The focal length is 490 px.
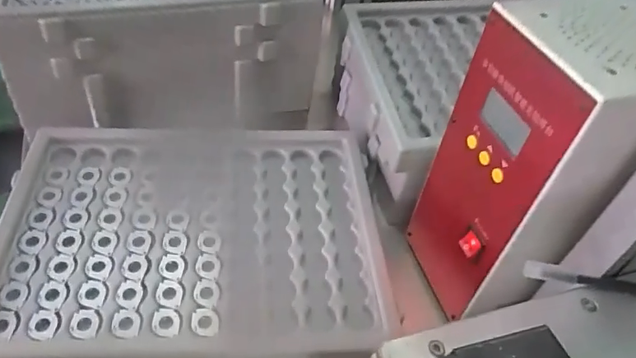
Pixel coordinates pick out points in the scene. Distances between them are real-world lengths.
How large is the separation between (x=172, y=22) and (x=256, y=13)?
0.11 m

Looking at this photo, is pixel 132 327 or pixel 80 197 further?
pixel 80 197

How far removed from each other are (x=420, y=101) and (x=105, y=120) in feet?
1.34

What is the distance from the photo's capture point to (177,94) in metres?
0.62

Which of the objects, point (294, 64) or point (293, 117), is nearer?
point (294, 64)

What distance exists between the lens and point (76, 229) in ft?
1.64

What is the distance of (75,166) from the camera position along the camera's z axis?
559mm

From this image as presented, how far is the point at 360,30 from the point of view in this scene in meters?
0.67

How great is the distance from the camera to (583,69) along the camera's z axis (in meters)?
0.32

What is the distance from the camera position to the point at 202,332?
44.4cm

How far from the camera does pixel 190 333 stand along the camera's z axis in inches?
17.46

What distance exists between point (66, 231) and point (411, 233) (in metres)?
0.38

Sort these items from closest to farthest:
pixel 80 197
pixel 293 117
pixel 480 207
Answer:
pixel 480 207 < pixel 80 197 < pixel 293 117

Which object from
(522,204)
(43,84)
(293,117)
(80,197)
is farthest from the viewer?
(293,117)

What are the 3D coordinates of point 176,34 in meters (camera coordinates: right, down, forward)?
(-0.170, -0.173, 0.568)

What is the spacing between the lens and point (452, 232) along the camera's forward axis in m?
0.50

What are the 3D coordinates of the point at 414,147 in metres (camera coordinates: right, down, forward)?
(0.100, -0.033, 0.521)

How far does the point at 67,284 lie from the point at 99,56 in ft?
0.90

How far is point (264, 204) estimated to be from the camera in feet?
1.82

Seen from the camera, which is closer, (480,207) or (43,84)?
(480,207)

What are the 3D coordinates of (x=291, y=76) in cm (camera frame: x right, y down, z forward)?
(-3.8, -14.5, 68.2)

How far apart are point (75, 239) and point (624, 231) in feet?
1.58

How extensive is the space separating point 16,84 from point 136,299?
1.083 feet
